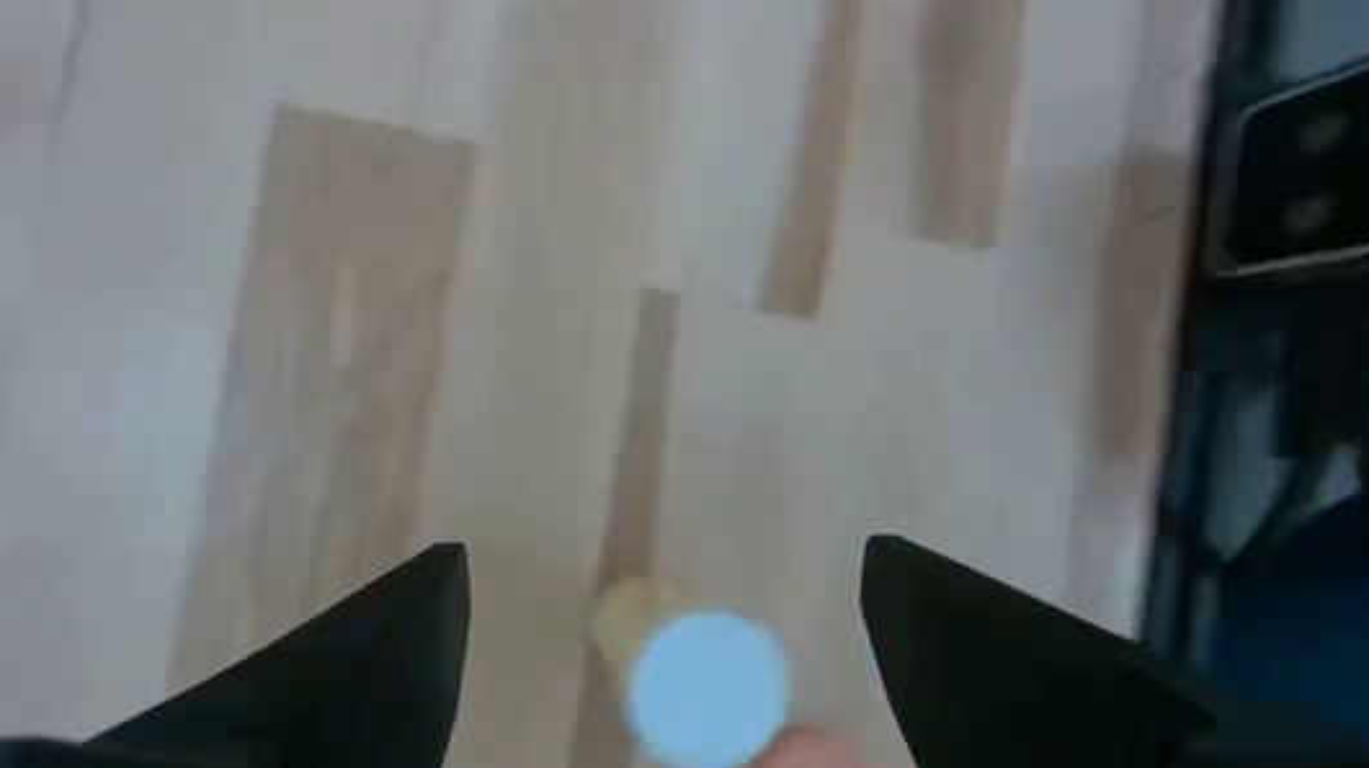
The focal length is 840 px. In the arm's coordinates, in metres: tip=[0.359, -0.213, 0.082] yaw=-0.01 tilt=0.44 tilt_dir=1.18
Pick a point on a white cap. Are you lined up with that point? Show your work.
White cap: pixel (712, 666)
Spot straight below the gripper: (565, 533)
Offset right in the picture ≈ 0.016 m
Offset up in the picture ≈ -0.019 m
Picture right, in the arm's axes = (cos(yaw), sin(yaw)) = (cos(-0.01), sin(-0.01)) = (1.000, -0.010)
Picture up, in the arm's axes = (-sin(yaw), cos(yaw)) = (0.010, 1.000)
Move = offset right · picture right + offset up · picture up = 0.016 · (1.000, -0.010) + (-0.019) · (0.010, 1.000) = (0.016, -0.019) m
Goal = tip + move = (0.359, -0.213) + (0.016, -0.019) = (0.375, -0.232) m
Distance to move = √(0.016² + (-0.019)²) = 0.025 m
Lined up (within 0.02 m)? 0.025 ≥ 0.02, so no
